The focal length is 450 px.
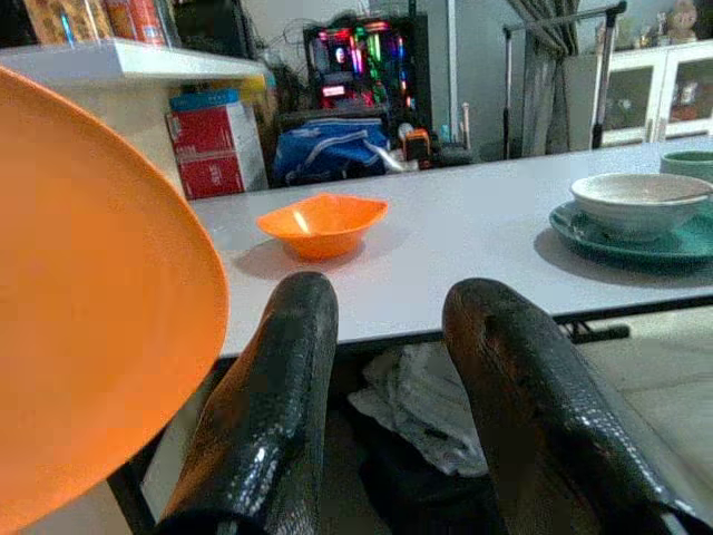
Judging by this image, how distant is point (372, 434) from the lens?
943mm

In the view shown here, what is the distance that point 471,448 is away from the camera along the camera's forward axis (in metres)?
0.84

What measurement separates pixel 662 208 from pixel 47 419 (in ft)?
1.88

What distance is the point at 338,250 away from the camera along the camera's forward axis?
60.6 cm

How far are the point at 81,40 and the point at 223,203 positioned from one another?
348 mm

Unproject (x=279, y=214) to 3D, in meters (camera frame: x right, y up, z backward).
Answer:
(-0.118, 0.072, -0.681)

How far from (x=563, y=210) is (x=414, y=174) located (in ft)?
1.19

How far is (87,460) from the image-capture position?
8.40 inches

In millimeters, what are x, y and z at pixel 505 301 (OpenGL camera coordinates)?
(26, -7, -80)

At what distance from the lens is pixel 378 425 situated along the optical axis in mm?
951

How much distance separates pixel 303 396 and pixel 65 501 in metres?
0.21

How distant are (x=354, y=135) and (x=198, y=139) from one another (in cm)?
35.3

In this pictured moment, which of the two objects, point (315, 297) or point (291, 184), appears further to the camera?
point (291, 184)

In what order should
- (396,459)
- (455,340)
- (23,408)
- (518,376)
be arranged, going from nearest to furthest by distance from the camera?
(518,376) → (455,340) → (23,408) → (396,459)

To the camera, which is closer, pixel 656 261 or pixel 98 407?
pixel 98 407

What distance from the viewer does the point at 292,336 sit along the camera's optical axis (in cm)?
7.1

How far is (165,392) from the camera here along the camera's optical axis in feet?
0.75

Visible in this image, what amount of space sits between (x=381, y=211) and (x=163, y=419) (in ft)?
1.55

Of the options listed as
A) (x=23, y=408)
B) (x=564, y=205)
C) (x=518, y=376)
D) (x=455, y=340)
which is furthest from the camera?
(x=564, y=205)

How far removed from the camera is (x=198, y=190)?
1.06m

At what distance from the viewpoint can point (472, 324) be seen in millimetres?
83

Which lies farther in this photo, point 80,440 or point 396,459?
point 396,459

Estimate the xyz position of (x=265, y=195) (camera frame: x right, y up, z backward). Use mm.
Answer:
(-187, 137, -921)
